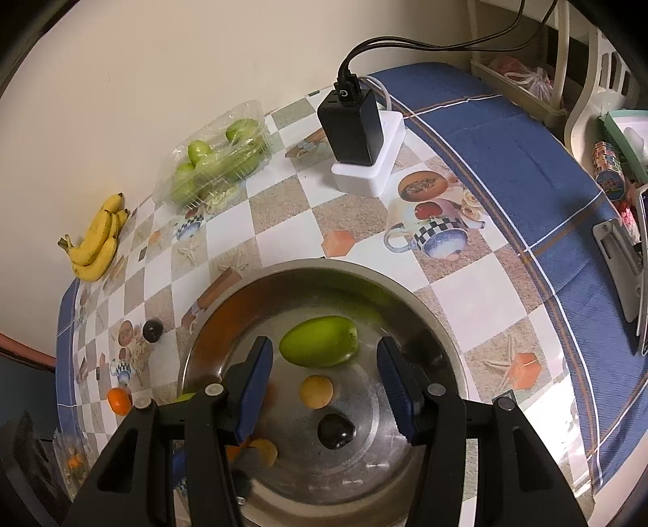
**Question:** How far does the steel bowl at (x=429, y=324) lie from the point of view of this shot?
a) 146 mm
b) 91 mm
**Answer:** a

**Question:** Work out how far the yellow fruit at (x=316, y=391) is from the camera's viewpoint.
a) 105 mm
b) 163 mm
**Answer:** b

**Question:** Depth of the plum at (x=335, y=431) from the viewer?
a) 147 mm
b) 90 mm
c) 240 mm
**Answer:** a

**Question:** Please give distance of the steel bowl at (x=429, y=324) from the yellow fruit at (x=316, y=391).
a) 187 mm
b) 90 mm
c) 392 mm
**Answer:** b

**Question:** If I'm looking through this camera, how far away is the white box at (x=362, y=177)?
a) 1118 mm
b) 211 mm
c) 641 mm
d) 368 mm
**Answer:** b

